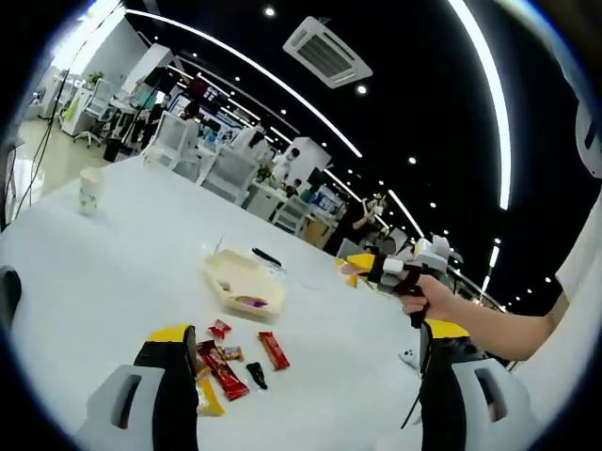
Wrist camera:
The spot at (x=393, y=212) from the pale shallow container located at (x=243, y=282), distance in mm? That's roughly 5552 mm.
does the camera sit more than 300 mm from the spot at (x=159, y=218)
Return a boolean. true
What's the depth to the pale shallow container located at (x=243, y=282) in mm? About 464 mm.
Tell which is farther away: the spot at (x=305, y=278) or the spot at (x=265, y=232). The spot at (x=265, y=232), by depth.
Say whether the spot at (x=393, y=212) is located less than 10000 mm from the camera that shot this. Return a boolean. true
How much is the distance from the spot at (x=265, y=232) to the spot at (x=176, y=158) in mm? Approximately 1408 mm.
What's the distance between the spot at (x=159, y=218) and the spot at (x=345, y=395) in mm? Roughly 619 mm.
